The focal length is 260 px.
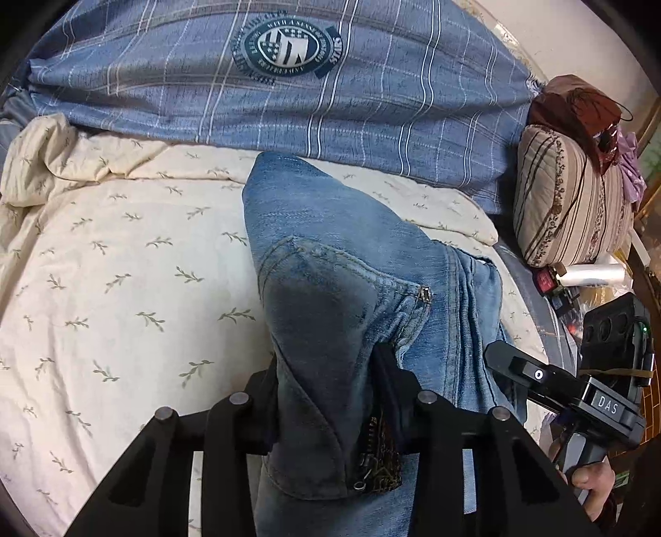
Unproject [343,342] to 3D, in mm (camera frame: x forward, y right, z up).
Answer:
(106, 6, -32)

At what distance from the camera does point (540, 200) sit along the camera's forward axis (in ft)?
1.232

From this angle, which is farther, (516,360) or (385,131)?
(385,131)

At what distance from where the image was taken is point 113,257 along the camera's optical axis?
166 millimetres

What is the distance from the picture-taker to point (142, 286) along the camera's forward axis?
0.164 meters

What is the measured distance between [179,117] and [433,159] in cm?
42.6

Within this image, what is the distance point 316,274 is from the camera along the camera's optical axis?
0.114m

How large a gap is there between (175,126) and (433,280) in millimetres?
368

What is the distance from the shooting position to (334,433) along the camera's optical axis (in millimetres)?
84

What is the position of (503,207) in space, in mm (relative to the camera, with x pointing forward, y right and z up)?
(516, 429, 160)

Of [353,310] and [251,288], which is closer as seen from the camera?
[353,310]

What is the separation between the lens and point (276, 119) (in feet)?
1.023

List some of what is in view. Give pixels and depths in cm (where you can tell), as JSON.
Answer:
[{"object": "cream bed sheet", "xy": [122, 269], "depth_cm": 16.4}, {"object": "blue plaid duvet", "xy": [288, 82], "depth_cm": 29.4}, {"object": "striped pillow", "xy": [571, 198]}]

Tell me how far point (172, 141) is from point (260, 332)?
0.293 meters

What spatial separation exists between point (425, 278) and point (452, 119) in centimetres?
41.5

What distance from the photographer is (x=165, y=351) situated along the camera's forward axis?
5.71 inches

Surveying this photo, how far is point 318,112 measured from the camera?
0.320 m

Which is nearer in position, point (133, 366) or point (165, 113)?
point (133, 366)
